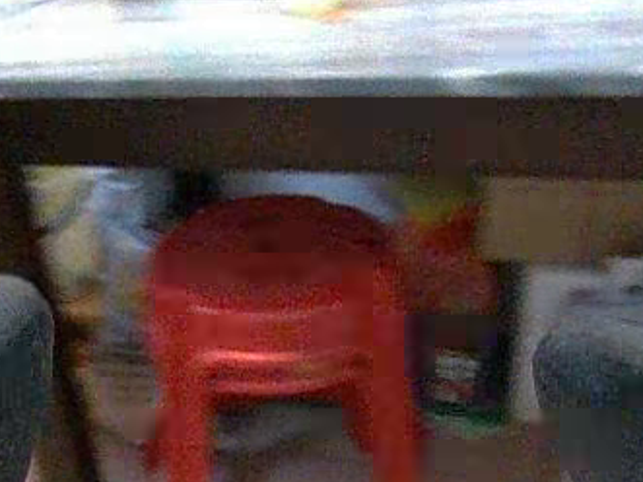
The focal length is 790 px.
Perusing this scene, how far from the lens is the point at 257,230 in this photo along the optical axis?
93.6cm

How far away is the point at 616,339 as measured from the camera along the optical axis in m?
0.093

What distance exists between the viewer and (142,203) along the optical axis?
4.087 ft

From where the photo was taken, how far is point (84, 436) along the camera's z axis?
0.952 metres

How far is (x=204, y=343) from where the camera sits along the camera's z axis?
2.705ft

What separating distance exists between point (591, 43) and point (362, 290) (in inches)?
13.29

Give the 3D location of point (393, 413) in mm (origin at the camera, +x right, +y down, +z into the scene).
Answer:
(80, 194, 889)

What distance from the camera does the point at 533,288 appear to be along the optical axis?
1166 millimetres

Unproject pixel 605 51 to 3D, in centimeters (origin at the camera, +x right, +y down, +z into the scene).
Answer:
(21.3, -14.3, 62.2)

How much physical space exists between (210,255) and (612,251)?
0.594 meters

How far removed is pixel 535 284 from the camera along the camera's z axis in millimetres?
1163

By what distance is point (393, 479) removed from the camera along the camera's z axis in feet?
2.999

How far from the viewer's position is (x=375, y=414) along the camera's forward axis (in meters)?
0.885

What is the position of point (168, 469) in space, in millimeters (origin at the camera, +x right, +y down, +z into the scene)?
(-178, 265, 894)
